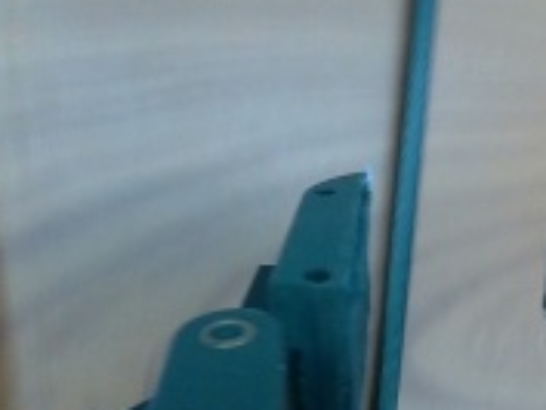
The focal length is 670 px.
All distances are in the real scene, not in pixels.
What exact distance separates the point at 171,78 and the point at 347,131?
0.132ft

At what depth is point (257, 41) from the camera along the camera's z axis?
160 millimetres

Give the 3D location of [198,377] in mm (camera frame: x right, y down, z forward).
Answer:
(-7, 17, 68)

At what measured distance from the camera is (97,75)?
0.497 ft

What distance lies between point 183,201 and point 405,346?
58 mm

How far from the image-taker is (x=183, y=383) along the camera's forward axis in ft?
0.224

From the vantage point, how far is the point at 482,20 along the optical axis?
17.5 cm

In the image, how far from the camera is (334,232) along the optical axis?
8.9cm

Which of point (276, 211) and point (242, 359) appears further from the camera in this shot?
point (276, 211)

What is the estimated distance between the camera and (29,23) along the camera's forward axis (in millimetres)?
151

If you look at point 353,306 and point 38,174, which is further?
point 38,174

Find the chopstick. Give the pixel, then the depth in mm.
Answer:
(405, 217), 156 mm

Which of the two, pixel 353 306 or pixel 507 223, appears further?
pixel 507 223

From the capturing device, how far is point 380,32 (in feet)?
0.549

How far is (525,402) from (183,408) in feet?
0.372

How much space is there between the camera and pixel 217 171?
151 mm

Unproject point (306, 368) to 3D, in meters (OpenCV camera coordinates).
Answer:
(0.004, 0.019, 0.078)

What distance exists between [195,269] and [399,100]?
0.209ft
